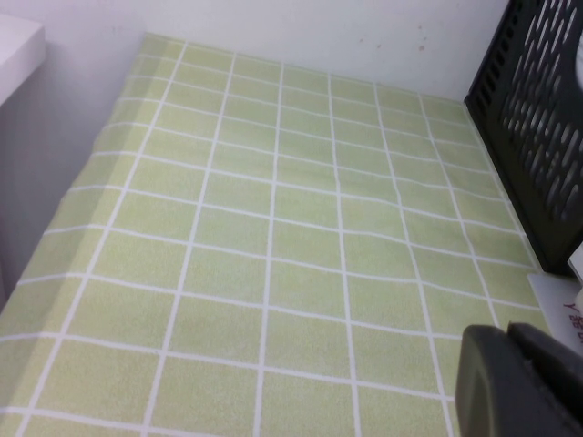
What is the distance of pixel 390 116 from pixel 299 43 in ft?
0.411

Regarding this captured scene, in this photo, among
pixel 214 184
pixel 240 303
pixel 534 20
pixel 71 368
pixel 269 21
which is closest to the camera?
pixel 71 368

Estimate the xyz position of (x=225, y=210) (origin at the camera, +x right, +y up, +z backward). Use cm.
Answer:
(-4.6, 0.9, -37.6)

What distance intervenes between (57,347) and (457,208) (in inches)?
12.21

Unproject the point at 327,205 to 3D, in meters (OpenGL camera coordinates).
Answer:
(0.025, 0.014, -0.408)

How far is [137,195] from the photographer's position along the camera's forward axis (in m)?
0.367

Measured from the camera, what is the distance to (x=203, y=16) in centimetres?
56.4

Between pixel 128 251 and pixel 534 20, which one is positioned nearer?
pixel 128 251

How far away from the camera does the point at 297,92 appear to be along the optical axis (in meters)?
0.547

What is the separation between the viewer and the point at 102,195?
14.22 inches

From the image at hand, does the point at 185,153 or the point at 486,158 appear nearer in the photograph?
the point at 185,153

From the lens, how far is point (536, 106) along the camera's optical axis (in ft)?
1.525

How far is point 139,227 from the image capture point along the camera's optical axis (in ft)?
1.131

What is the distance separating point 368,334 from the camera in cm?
31.8

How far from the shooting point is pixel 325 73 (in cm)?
59.6

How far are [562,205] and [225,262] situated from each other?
0.811ft

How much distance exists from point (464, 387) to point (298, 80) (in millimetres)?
489

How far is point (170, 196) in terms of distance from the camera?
1.231 ft

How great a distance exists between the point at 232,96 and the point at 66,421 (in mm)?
338

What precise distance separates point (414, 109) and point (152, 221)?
0.330 m

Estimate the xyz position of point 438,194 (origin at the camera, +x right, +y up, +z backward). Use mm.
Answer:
(119, 24, -454)

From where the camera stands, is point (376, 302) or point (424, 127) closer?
point (376, 302)

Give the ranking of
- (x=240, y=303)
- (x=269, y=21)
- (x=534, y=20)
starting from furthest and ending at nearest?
(x=269, y=21), (x=534, y=20), (x=240, y=303)
